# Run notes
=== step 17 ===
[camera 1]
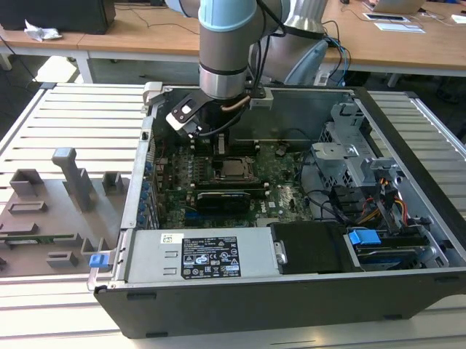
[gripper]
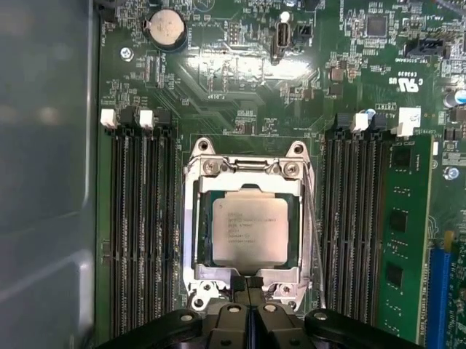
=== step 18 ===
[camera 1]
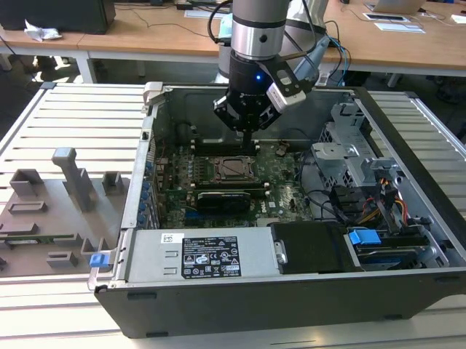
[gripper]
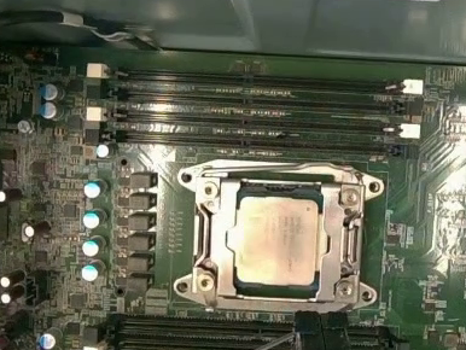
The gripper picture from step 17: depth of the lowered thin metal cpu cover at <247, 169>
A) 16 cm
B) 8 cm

A)

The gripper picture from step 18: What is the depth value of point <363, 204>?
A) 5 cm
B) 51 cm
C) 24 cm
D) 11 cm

C)

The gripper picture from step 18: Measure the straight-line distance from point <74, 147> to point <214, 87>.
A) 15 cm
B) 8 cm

B)

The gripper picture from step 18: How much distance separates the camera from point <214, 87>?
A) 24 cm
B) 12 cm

A)

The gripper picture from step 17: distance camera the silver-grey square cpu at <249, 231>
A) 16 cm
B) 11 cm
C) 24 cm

A)

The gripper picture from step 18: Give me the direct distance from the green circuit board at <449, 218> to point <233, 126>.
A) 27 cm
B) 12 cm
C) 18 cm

B)

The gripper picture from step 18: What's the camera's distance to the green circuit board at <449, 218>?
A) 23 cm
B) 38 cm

A)

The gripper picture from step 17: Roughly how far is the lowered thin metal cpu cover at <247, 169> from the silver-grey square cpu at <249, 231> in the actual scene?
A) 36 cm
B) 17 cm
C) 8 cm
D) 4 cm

D)

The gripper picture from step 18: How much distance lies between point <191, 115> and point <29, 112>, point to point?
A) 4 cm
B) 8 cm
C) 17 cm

B)

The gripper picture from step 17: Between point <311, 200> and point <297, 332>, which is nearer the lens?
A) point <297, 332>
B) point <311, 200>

A)

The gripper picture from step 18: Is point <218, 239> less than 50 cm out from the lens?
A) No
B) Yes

B)

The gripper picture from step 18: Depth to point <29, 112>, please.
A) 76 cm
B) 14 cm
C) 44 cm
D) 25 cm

D)

